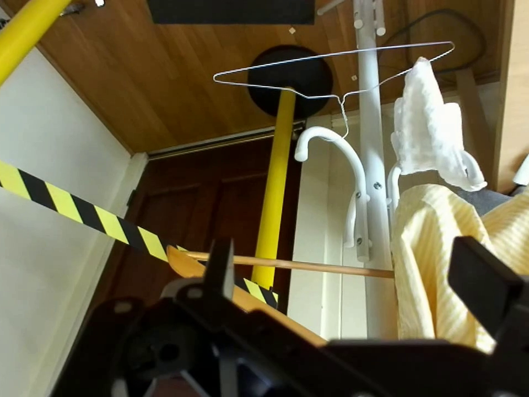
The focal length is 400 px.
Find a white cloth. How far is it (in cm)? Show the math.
Location: (424, 127)
Endpoints: (392, 144), (461, 120)
Span in pixels = sqrt((461 - 392)^2 + (144 - 120)^2) = 73 px
Physical span ≈ 11.3 cm
Distance = focal length * physical span / span in pixels = 400 * 11.3 / 73 = 61.9 cm
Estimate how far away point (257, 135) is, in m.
1.89
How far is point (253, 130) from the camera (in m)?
1.89
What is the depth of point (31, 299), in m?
1.47
